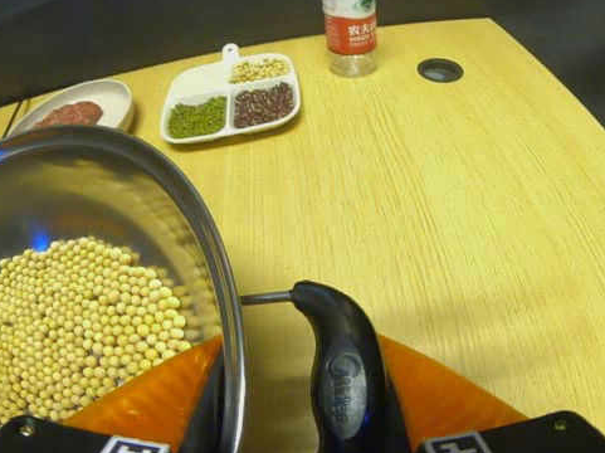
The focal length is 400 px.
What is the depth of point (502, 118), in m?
0.378
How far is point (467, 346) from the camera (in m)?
0.226
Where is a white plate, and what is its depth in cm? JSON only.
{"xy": [203, 81], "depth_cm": 51.0}
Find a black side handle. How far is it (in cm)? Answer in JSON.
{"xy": [349, 364], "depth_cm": 10.4}
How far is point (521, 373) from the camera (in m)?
0.200
